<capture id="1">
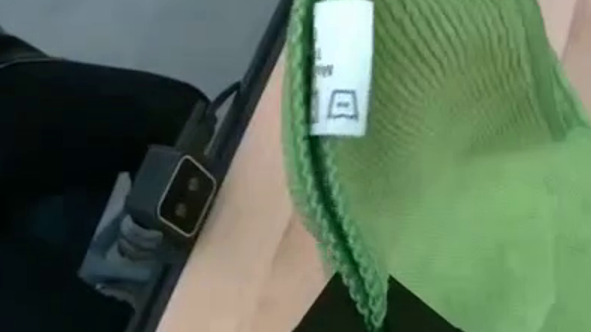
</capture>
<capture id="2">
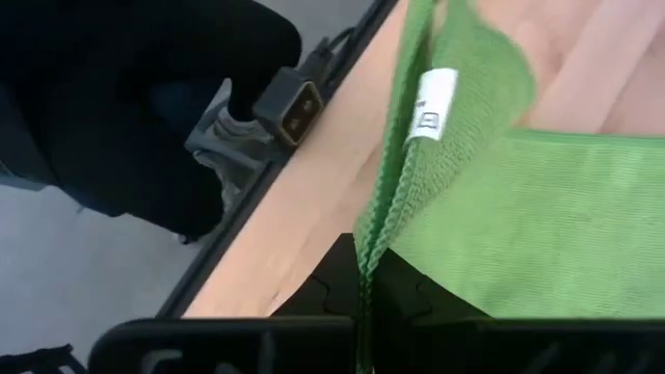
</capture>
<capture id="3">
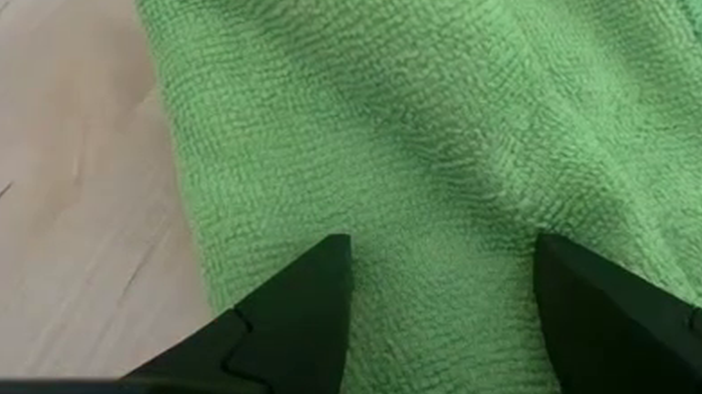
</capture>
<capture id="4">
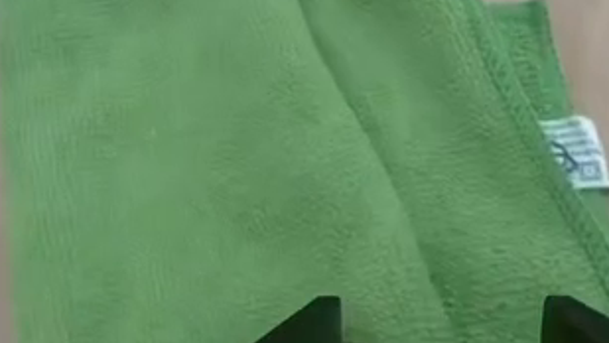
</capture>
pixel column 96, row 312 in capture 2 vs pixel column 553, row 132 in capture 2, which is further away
pixel column 96, row 312 in capture 2
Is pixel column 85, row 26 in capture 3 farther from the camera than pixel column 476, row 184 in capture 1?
No.
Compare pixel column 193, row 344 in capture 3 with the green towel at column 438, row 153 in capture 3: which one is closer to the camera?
pixel column 193, row 344 in capture 3
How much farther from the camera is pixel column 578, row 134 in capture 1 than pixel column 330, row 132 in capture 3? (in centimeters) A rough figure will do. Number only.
16
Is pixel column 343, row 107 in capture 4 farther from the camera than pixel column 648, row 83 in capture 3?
Yes.
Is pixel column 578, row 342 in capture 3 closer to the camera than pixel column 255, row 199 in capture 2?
Yes.
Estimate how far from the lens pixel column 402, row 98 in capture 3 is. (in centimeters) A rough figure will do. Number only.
11
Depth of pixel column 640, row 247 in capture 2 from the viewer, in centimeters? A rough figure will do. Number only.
23
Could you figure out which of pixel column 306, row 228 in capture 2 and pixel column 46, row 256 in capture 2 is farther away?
pixel column 46, row 256 in capture 2
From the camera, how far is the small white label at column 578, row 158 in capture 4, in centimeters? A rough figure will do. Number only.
15
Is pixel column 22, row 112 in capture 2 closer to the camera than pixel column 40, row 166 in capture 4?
No.
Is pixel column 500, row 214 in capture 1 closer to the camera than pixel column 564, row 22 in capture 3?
No.
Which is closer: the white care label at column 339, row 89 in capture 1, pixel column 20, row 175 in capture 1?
white care label at column 339, row 89 in capture 1
